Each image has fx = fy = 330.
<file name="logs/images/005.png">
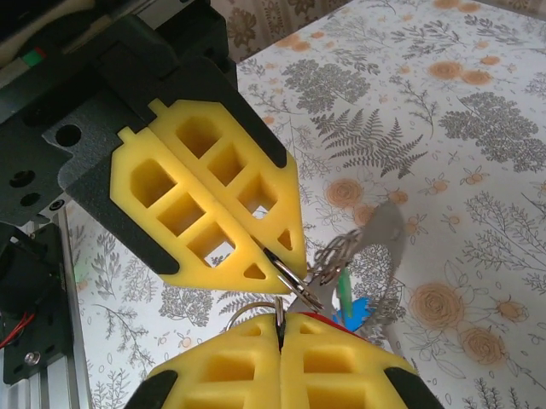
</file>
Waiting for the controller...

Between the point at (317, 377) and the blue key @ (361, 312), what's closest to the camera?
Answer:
The closer one is the point at (317, 377).
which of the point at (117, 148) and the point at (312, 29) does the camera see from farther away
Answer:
The point at (312, 29) lies farther out.
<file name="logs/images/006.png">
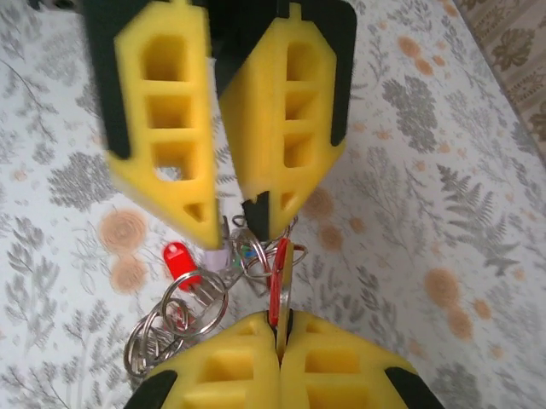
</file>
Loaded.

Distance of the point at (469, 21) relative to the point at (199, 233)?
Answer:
My estimate is 73.2 cm.
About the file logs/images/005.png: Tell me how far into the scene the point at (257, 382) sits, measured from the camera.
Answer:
Looks like 6.0 cm.
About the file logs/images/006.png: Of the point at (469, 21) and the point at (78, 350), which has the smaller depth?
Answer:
The point at (78, 350).
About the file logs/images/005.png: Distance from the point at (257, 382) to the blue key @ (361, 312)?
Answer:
Approximately 25.3 cm.
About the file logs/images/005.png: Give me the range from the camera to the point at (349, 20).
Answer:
58.3 cm, roughly.
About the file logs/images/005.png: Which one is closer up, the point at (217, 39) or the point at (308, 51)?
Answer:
That's the point at (217, 39).
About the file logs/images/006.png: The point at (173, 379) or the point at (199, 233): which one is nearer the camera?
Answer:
Going with the point at (173, 379).
